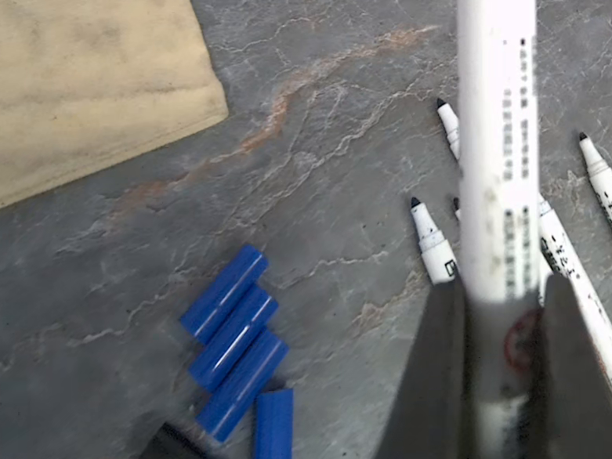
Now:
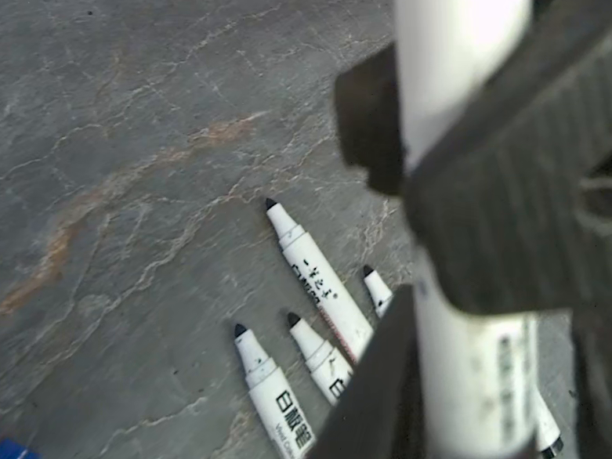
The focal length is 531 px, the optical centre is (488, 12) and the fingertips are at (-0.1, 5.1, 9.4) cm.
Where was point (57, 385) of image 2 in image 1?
[280, 215]
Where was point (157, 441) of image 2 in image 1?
[350, 276]
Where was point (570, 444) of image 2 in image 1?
out of view
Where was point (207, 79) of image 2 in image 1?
out of view
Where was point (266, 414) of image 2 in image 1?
[435, 276]
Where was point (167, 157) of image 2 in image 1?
[358, 53]
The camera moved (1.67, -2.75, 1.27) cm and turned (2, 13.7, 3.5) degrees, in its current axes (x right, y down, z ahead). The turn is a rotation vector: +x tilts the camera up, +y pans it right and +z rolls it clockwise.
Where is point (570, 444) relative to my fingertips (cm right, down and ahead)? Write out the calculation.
Same point in image 1: out of view, so can't triangulate
Estimated depth ≈ 27.3 cm
Right of the camera ≈ 4.2 cm
Down from the camera ≈ 20.9 cm
From the fingertips = (right, down, depth) − fingertips = (4.2, 20.9, 27.3) − (-0.1, 5.1, 9.4) = (4.3, 15.8, 17.9) cm
Would closing now pinch that exact spot? no
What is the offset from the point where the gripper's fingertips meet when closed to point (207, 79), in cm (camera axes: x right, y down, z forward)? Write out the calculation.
Same point in image 1: out of view, so can't triangulate
Estimated depth ≈ 28.2 cm
Right of the camera ≈ -15.0 cm
Down from the camera ≈ 3.3 cm
From the fingertips = (right, down, depth) − fingertips = (-15.0, 3.3, 28.2) − (-0.1, 5.1, 9.4) = (-14.9, -1.8, 18.8) cm
Would closing now pinch that exact spot? no
